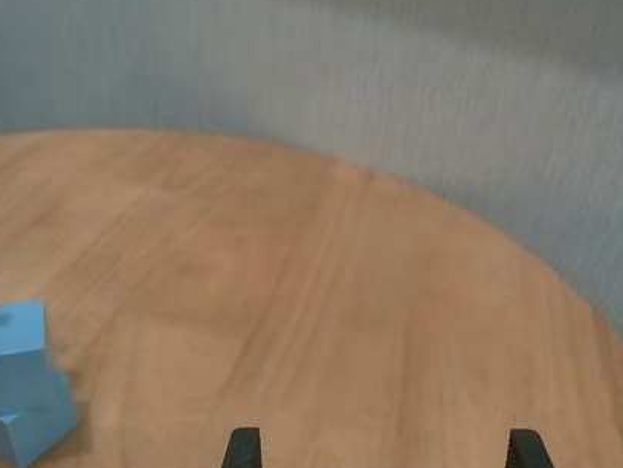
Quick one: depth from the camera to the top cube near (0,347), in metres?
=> 0.221 m
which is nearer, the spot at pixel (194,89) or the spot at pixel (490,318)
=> the spot at pixel (490,318)
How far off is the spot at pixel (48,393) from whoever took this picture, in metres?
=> 0.238 m
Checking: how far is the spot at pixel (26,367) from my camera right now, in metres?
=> 0.225 m
